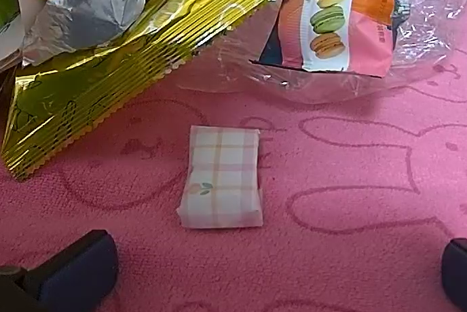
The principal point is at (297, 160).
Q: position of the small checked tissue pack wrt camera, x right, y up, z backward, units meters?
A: [-0.019, -0.018, -0.166]
